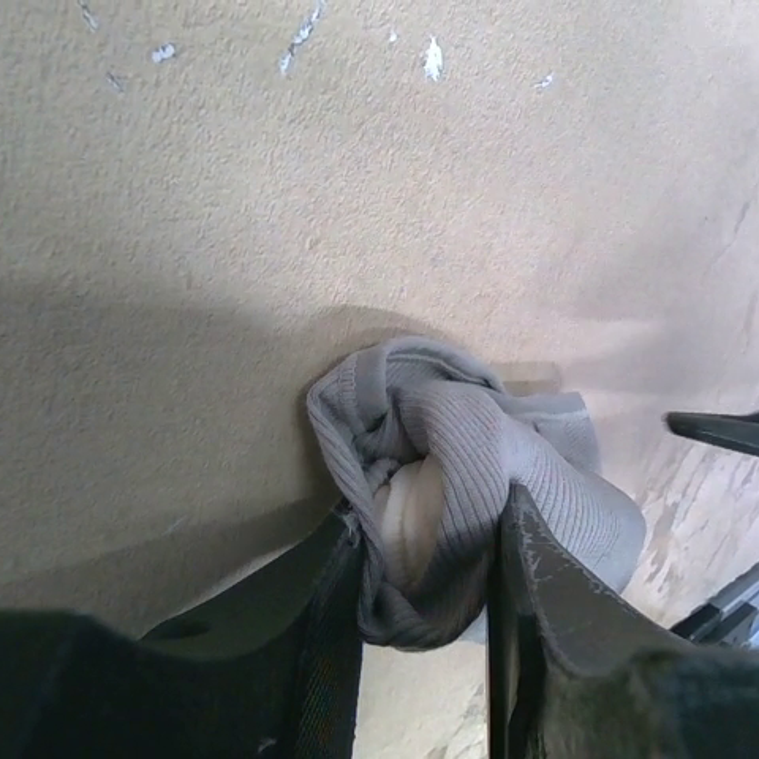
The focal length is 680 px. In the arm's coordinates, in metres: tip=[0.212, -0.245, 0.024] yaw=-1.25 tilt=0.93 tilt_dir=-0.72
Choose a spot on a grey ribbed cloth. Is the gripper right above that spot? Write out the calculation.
Grey ribbed cloth: at (413, 402)
Spot straight below the gripper: (382, 468)
Error right in the picture ≈ -0.005 m, after correcting for the viewing angle (in raw pixels, the point is right of the landing spot)
Error up in the picture ≈ 0.024 m
Picture right, in the arm's axes = (cos(yaw), sin(yaw)) = (cos(-1.25), sin(-1.25)) = (0.315, -0.949)
Picture up, in the arm's axes = (-sin(yaw), cos(yaw)) = (0.949, 0.315)
Move = error right × picture right + error up × picture up = -0.005 × (0.315, -0.949) + 0.024 × (0.949, 0.315) = (0.021, 0.012) m
Target = tip + move = (0.212, -0.245) + (0.021, 0.012) = (0.233, -0.233) m
Length of the move = √(0.021² + 0.012²) = 0.024 m
Lined up (within 0.02 m)? 0.024 ≥ 0.02, so no
